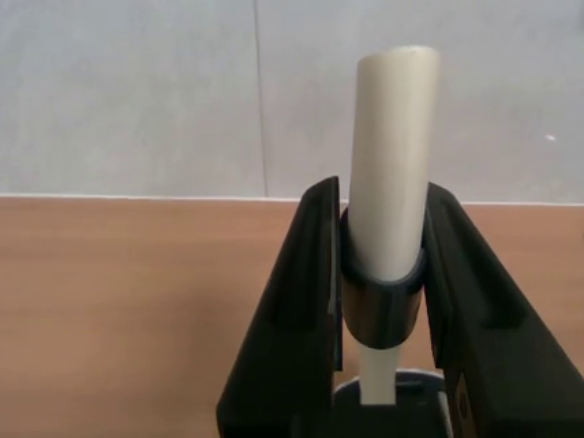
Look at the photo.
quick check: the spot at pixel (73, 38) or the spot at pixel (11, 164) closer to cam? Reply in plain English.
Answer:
In the comparison between the spot at pixel (73, 38) and the spot at pixel (11, 164), the closer to the camera is the spot at pixel (73, 38).
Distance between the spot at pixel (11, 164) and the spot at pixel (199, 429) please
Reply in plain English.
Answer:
The spot at pixel (199, 429) lies at a distance from the spot at pixel (11, 164) of about 22 inches.
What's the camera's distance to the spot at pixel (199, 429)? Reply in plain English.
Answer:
The camera depth at the spot at pixel (199, 429) is 17 inches.
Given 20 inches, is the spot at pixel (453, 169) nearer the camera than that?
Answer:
no
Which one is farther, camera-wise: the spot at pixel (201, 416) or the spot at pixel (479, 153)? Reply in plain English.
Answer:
Of the spot at pixel (201, 416) and the spot at pixel (479, 153), the more remote from the camera is the spot at pixel (479, 153).
